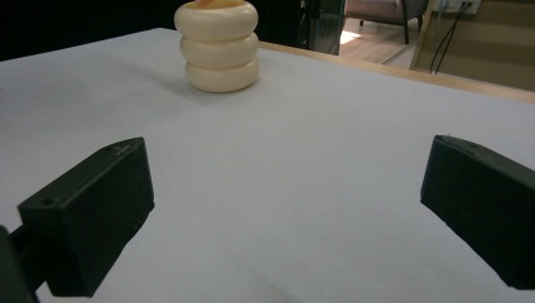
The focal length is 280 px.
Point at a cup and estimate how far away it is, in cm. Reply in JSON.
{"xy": [218, 46], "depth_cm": 32.2}
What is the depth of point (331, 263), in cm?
16.2
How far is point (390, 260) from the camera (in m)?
0.162
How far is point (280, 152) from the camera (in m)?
0.253
